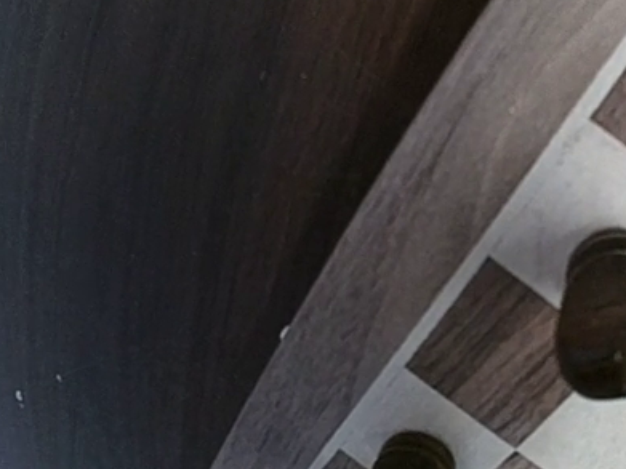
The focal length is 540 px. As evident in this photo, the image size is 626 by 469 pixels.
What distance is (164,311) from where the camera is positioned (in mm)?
176

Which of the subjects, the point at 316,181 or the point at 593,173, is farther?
the point at 316,181

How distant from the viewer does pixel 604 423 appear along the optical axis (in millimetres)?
90

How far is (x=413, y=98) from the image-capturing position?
11.9cm

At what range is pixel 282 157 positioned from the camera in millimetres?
139

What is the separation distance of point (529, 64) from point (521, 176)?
0.02m

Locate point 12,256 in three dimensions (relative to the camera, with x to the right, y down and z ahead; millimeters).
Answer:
(-137, 8, 220)

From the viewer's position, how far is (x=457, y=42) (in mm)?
111

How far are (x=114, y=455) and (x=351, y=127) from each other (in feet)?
0.61

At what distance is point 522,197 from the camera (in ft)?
0.29

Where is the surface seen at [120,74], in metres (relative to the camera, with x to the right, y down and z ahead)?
(-0.062, -0.051, 0.161)

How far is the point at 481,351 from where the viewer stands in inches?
3.90

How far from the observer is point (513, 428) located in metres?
0.10

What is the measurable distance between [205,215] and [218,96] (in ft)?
0.11

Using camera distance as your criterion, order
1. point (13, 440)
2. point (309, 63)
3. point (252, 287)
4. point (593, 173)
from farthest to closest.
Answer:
1. point (13, 440)
2. point (252, 287)
3. point (309, 63)
4. point (593, 173)

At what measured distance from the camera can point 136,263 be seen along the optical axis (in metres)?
0.18

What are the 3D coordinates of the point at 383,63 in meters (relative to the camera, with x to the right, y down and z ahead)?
(0.015, -0.040, 0.120)

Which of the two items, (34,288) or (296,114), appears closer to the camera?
(296,114)

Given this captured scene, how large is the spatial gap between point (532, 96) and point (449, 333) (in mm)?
48

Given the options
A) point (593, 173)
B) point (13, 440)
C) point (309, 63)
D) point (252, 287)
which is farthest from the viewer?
point (13, 440)

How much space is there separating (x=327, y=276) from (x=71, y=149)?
12.0 centimetres

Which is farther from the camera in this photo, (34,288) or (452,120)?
(34,288)

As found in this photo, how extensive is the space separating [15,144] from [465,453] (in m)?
0.20
